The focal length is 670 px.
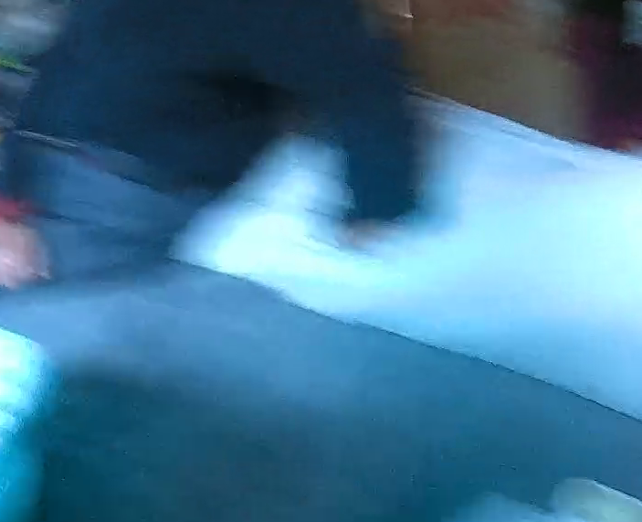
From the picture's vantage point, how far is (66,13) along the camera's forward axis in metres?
0.93

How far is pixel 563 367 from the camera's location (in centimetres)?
52.4

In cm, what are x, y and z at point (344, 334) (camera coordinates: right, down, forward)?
(2.3, 7.1, 66.1)

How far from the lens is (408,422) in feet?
1.60

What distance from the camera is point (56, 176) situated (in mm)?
964

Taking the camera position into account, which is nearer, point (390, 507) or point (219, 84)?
point (390, 507)

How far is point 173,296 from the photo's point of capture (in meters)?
0.83

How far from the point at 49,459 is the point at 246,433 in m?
0.15

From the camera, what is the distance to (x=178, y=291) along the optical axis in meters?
0.85

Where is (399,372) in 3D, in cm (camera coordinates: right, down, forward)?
(6.7, 9.4, 57.1)

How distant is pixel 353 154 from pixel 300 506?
516 mm

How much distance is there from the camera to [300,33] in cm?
84.9

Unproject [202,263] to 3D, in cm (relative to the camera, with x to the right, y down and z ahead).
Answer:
(-16.9, 0.2, 96.8)

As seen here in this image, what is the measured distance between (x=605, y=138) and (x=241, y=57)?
1.05 m

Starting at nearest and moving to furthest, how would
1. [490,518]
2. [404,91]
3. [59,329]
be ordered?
1. [490,518]
2. [59,329]
3. [404,91]

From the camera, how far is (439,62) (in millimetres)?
1783

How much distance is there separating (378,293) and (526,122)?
45.21 inches

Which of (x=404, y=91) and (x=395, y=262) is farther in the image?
(x=404, y=91)

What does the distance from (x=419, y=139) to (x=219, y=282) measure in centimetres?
31.5

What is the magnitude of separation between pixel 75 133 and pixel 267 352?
516 millimetres

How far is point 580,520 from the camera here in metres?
0.35

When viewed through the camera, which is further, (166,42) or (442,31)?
(442,31)

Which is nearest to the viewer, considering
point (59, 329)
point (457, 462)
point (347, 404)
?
point (457, 462)
